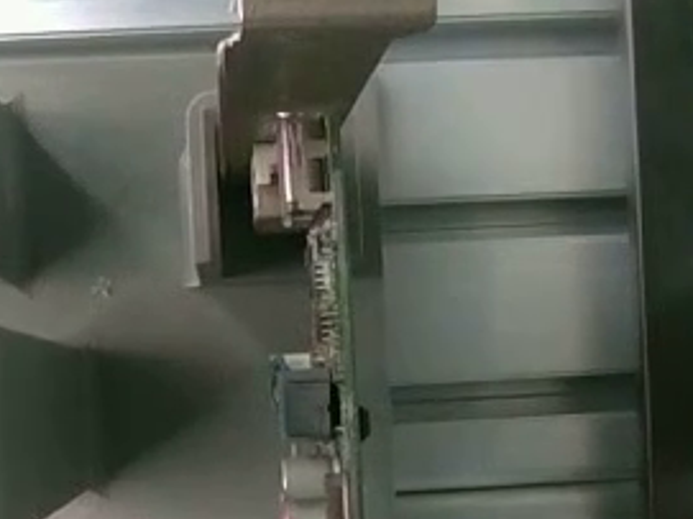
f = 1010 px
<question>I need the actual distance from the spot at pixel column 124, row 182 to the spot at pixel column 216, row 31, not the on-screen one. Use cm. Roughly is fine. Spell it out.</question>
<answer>four centimetres</answer>
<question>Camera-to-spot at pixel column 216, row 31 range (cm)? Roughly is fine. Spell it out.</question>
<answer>twenty-three centimetres</answer>
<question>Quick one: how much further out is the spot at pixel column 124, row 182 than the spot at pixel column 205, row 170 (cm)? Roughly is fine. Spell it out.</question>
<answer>four centimetres</answer>
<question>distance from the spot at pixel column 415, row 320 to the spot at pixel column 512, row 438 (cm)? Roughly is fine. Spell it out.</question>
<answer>three centimetres</answer>
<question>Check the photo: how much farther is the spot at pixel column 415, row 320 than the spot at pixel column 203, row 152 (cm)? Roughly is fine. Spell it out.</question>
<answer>four centimetres</answer>
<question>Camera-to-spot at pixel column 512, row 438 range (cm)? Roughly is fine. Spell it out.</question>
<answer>twenty-two centimetres</answer>
